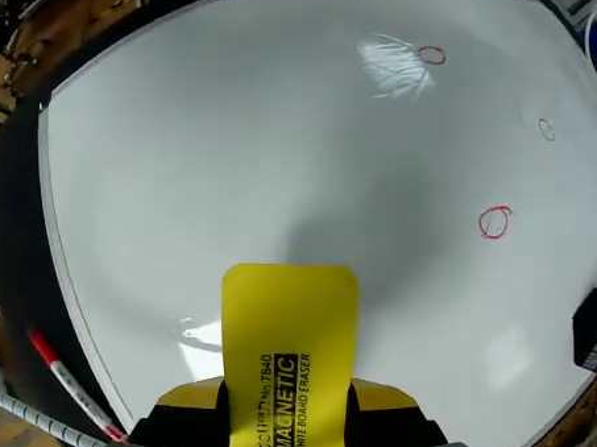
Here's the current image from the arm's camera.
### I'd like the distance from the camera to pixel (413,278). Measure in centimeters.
That's 17.7 centimetres.

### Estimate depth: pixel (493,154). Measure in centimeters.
It's roughly 19.1 centimetres from the lens.

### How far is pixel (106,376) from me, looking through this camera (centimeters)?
The depth is 16.2 centimetres.

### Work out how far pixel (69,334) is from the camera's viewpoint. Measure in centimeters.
It's 16.8 centimetres away.

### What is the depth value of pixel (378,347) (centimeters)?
Maybe 17.0 centimetres.

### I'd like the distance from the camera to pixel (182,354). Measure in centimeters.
It's 16.8 centimetres away.

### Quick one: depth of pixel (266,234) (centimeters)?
About 18.0 centimetres.

